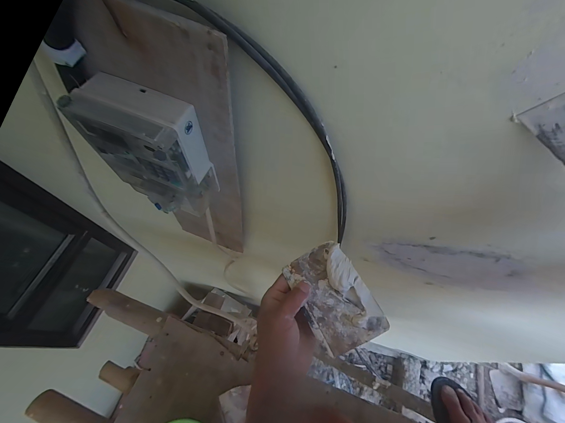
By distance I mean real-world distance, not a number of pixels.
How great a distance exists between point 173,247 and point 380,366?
1.744m

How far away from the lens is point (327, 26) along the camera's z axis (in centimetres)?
27.5

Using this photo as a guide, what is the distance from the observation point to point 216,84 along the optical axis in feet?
0.807

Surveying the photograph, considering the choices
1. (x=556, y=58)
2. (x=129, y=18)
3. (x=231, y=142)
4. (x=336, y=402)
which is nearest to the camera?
(x=556, y=58)

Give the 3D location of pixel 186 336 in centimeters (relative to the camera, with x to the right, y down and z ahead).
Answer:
(-22.0, 28.5, 57.8)

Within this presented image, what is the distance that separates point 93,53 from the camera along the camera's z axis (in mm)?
273

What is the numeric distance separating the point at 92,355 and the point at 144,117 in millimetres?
1438

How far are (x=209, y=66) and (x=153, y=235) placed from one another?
543mm

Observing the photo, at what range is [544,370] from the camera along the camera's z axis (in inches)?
59.27

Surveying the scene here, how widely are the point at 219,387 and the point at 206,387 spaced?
0.030 metres

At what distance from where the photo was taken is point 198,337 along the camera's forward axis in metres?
0.580

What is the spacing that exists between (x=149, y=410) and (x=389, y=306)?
1.052m

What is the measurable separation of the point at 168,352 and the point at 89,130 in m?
0.500

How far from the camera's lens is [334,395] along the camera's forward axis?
20.45 inches

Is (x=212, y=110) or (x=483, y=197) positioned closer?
(x=212, y=110)

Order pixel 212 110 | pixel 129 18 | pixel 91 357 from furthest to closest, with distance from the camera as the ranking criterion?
pixel 91 357 > pixel 212 110 > pixel 129 18

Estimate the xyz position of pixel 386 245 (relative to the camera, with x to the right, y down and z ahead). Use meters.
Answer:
(0.196, 0.065, 0.478)

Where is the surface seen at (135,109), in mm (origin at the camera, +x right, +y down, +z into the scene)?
(-157, -109, 271)

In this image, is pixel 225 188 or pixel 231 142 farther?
pixel 225 188

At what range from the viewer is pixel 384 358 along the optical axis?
1.812 m

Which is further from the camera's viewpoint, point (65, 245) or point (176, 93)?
point (65, 245)

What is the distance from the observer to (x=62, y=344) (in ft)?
3.469

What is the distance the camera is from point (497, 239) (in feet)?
1.195
